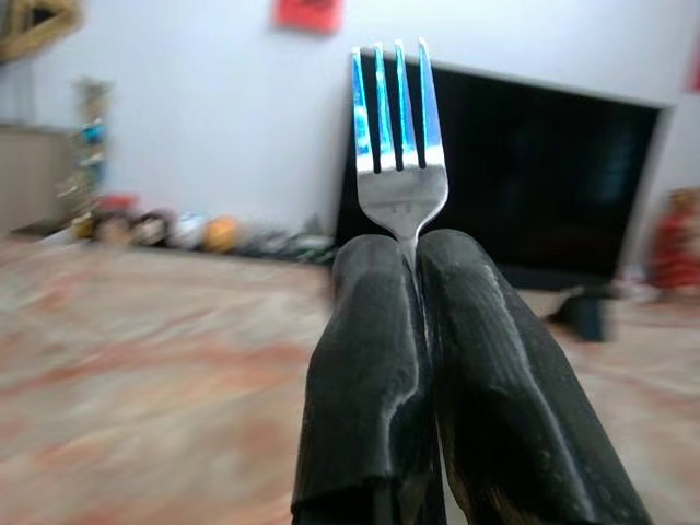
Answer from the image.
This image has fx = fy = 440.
<question>How far does the camera sit from the surface at (223,362)?</question>
<answer>46cm</answer>
<question>How far does the camera sit from the surface at (450,302)?</question>
<answer>7cm</answer>
<question>How far does the camera sit from the surface at (171,478)?</question>
<answer>30cm</answer>
